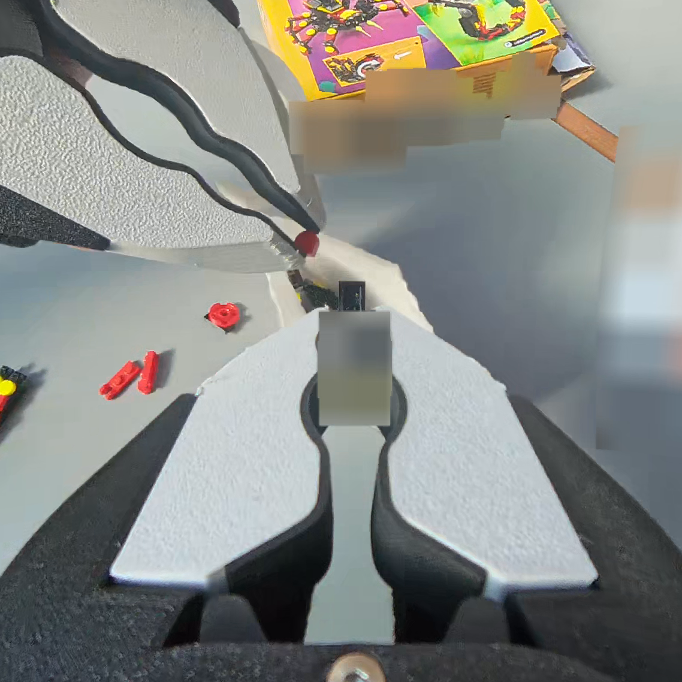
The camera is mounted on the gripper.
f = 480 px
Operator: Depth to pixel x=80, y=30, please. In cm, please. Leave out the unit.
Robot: 11
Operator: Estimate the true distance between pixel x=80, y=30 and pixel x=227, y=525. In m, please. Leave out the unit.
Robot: 0.11
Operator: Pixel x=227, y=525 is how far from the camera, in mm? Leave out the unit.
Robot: 69
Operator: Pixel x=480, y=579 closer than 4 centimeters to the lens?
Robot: No
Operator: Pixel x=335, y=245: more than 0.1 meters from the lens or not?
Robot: Yes
